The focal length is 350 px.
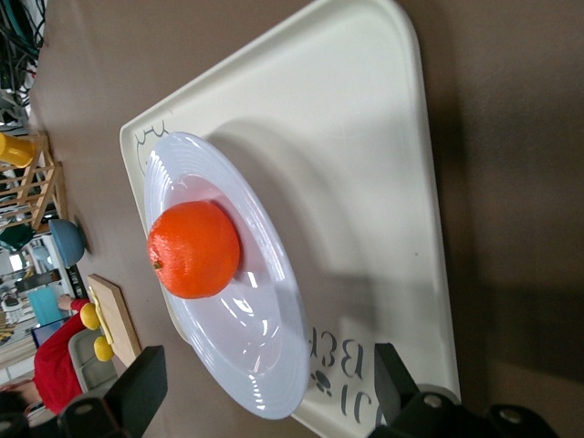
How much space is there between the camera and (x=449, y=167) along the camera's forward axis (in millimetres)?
144

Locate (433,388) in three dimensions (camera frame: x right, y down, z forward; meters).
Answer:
(0.070, 0.084, 0.175)

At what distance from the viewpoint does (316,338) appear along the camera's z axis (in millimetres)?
246

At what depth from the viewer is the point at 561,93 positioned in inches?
4.35

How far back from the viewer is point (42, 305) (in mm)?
2323

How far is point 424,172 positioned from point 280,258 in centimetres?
8.2

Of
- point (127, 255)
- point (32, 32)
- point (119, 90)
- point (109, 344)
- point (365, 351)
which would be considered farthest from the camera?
point (109, 344)

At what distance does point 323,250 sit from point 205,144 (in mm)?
94

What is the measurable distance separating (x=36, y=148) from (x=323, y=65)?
3.245 feet

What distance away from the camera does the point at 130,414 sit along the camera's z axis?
0.380ft

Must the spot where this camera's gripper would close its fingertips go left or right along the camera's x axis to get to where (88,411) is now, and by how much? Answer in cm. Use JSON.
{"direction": "left", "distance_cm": 4.9}

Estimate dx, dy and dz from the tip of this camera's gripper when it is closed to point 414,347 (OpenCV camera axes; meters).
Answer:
(0.072, 0.005, 0.016)

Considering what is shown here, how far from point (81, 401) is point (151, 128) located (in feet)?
0.98

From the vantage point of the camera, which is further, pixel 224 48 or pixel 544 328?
pixel 224 48

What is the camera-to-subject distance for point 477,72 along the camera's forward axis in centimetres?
12.6

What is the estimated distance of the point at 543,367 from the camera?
5.45 inches

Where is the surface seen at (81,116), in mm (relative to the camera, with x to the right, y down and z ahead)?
(-351, -172, 579)

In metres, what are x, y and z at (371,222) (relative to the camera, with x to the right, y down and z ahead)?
(0.039, 0.001, 0.178)

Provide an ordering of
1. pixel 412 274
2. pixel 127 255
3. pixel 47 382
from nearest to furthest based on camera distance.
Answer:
pixel 412 274
pixel 127 255
pixel 47 382

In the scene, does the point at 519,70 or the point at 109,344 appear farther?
the point at 109,344

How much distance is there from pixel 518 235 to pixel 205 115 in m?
0.22

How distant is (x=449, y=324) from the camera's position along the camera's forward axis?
0.526 feet

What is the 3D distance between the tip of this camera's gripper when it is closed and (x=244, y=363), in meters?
0.15

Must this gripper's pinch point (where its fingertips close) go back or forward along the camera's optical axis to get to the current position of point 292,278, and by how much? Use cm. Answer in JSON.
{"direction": "forward", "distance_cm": 1.9}

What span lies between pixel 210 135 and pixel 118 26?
197mm

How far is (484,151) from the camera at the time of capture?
0.13 meters

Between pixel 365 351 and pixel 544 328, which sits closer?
pixel 544 328
